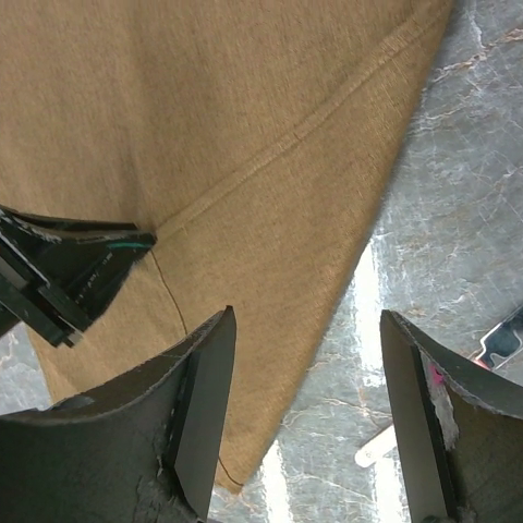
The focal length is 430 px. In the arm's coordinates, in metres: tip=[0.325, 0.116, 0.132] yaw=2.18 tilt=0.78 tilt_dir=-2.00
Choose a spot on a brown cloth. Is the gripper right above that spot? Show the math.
Brown cloth: at (235, 125)
Where the gripper would land: (399, 258)
Error right in the image ≈ -0.111 m
Error up in the image ≈ 0.081 m
Image right, in the arm's axes = (cos(yaw), sin(yaw)) = (cos(2.18), sin(2.18)) = (-0.572, 0.820)
Image up, in the arm's axes = (-sin(yaw), cos(yaw)) = (-0.820, -0.572)
Move = error right × image right + error up × image up = -0.111 × (-0.572, 0.820) + 0.081 × (-0.820, -0.572) = (-0.003, -0.137) m
New position = tip + move = (0.325, 0.116) + (-0.003, -0.137) = (0.322, -0.021) m
Distance to move = √((-0.003)² + (-0.137)²) = 0.137 m
Lined up (within 0.02 m)? 0.137 ≥ 0.02, so no
